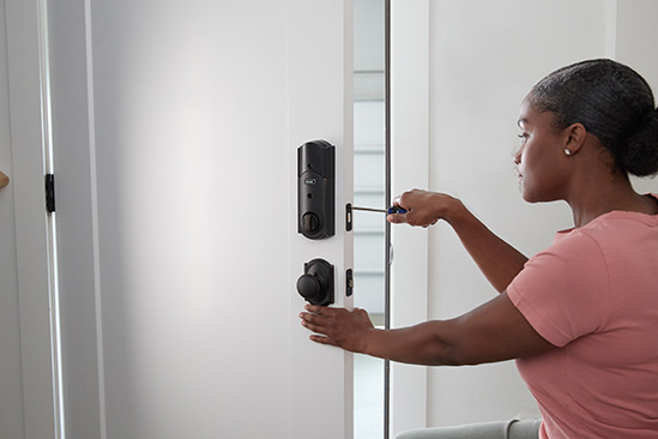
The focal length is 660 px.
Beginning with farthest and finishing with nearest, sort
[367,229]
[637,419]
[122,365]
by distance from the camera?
1. [367,229]
2. [122,365]
3. [637,419]

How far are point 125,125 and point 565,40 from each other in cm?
112

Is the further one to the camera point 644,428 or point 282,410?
point 282,410

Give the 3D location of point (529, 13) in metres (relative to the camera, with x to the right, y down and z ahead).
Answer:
(0.52, -0.53, 1.71)

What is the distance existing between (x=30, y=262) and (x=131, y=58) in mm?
584

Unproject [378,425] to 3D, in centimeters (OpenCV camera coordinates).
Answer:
(20, 85, 276)

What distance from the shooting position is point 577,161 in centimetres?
116

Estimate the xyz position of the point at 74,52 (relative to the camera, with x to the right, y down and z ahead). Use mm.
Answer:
(-613, -403, 1599)

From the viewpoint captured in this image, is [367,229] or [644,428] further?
[367,229]

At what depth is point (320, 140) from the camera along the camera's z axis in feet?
4.05

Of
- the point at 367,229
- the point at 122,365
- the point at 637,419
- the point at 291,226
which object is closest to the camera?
the point at 637,419

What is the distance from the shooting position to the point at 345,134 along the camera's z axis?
1.22 metres

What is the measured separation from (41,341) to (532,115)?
1300 millimetres

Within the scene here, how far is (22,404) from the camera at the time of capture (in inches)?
68.4

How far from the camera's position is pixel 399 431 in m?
1.88

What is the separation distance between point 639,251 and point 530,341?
8.7 inches

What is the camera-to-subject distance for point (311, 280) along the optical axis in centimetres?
122

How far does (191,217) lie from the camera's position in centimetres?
147

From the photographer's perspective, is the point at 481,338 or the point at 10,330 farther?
the point at 10,330

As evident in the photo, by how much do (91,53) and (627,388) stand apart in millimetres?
1341

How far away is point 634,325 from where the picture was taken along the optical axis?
104cm

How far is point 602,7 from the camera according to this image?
1.67 m

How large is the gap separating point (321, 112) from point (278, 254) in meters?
0.31
